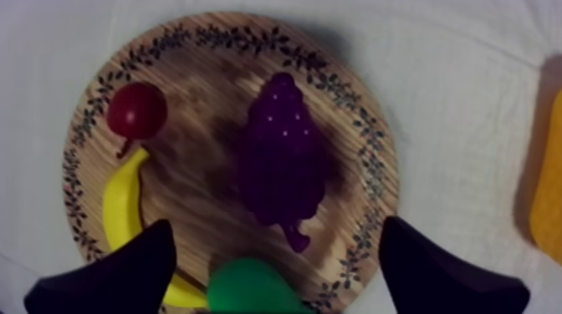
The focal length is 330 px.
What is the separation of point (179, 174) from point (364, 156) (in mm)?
153

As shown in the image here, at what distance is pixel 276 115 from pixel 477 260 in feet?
0.808

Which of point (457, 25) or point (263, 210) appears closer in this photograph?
point (263, 210)

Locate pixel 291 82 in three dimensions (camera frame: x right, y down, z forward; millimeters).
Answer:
(1, -54, 226)

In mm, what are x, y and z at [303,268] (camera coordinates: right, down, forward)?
(11, 95, 267)

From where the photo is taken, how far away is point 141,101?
22.2cm

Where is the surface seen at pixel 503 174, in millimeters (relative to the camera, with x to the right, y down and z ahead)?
(208, 16, 269)

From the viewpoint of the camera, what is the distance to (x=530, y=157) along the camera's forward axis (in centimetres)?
26.8

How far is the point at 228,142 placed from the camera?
0.260m

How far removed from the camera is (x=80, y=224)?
0.259 m

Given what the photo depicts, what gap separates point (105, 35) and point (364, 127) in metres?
0.245

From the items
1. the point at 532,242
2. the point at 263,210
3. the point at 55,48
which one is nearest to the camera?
the point at 263,210

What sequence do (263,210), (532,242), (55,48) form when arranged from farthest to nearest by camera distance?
(532,242), (55,48), (263,210)

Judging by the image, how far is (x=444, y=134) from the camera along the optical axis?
0.263 meters

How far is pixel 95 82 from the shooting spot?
248 mm

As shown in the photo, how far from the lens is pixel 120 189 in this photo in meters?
0.239

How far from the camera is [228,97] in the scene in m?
0.256

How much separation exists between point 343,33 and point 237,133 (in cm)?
12.0

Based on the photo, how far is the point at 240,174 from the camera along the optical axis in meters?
0.224

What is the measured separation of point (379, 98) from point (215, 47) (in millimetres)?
140

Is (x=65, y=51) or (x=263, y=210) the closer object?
(x=263, y=210)

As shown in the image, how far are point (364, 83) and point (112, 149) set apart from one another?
221 mm

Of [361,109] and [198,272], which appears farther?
[198,272]
